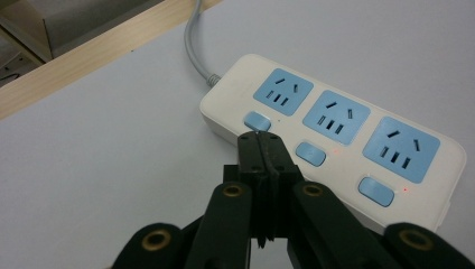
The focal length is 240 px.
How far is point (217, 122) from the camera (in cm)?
18.0
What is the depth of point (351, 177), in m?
0.144
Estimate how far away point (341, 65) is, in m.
0.221
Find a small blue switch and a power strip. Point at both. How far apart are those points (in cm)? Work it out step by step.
Small blue switch: at (371, 188), depth ~ 13.9 cm
Power strip: at (387, 163), depth ~ 14.4 cm
Gap across the image ~ 1.9 cm
Depth gap = 14.4 - 13.9 = 0.5 cm
Total distance = sqrt(gap across the image**2 + depth gap**2) = sqrt(1.9**2 + 0.5**2) = 2.0 cm
